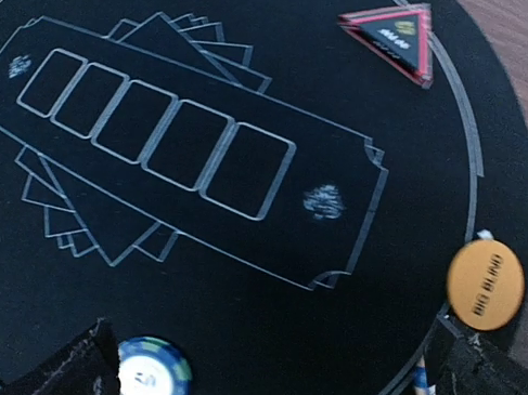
> What is the two-direction offset between the gripper axis and the blue-white chip @ 154,376? Tell me briefly.
That's 55 mm to the left and 64 mm down.
> How far in front of the tool tip does the blue-white chip @ 154,376 sit along the gripper's pointing direction, ignoring sideways offset? Tell me briefly.
25 mm or so.
